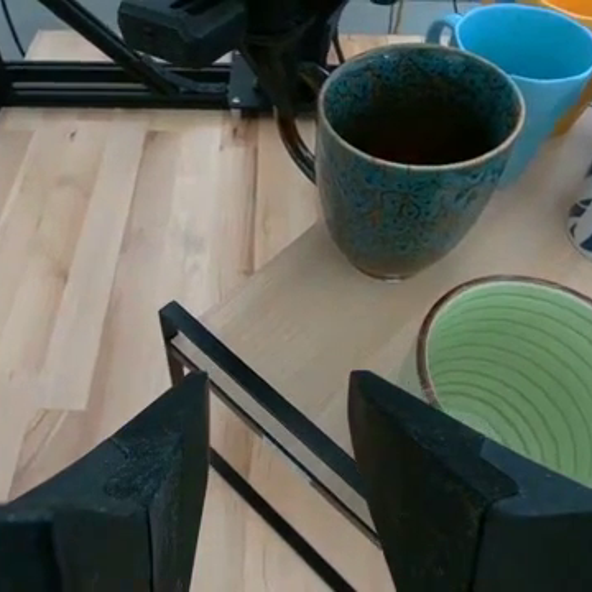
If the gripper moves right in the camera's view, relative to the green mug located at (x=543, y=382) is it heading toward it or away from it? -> toward it
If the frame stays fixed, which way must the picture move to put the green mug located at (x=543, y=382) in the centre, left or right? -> left
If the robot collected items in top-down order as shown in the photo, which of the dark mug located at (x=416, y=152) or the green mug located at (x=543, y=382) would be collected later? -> the green mug
